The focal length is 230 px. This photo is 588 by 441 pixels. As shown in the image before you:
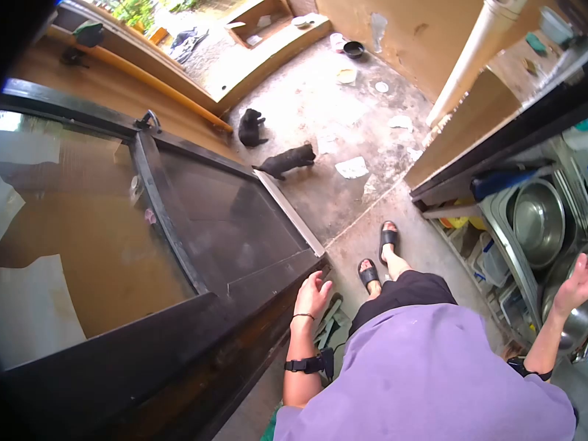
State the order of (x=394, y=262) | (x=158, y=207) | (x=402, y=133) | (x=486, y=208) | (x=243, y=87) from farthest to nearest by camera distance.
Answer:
(x=243, y=87) > (x=402, y=133) > (x=394, y=262) > (x=486, y=208) > (x=158, y=207)

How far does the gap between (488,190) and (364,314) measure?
53.6 centimetres

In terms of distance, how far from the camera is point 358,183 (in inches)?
54.15

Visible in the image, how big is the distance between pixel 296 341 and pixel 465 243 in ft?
4.03

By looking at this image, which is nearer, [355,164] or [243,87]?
[355,164]

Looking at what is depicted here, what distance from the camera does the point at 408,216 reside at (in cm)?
123.1

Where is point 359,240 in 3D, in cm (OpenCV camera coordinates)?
(39.7, 12.2, 133.0)

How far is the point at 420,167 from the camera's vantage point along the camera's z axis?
881 millimetres

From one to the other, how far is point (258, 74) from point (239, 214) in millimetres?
1086

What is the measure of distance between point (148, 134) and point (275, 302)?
2.061 ft

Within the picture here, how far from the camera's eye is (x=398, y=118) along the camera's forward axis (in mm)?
1301

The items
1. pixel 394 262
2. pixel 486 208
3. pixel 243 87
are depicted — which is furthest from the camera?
pixel 243 87

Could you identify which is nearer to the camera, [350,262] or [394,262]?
[394,262]

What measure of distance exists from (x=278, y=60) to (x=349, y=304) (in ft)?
6.07

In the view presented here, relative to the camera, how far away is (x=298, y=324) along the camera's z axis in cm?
47.0

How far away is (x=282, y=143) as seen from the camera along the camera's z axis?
1.54 metres

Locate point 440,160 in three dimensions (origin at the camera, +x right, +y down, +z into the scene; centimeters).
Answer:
(50.4, -21.9, 65.5)

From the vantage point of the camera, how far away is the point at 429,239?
1.18 metres

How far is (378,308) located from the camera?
0.57 metres

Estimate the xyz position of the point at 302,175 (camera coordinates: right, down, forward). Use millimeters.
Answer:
(53, -295, 1481)

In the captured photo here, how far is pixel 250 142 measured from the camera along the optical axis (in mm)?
1593

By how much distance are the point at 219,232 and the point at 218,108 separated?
100.3cm

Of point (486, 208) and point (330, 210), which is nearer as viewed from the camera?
point (486, 208)
